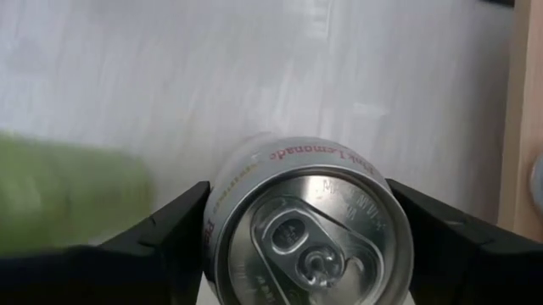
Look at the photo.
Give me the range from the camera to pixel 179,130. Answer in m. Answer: approx. 0.205 m
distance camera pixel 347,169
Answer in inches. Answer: approx. 3.1 in
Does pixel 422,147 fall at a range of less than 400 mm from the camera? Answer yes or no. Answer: yes
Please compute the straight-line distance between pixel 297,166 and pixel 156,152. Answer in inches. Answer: approx. 6.1 in
